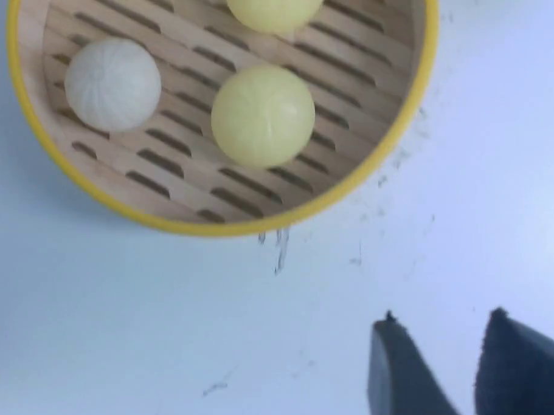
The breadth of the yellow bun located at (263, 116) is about 53 millimetres.
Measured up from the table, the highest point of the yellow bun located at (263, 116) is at 64 millimetres.
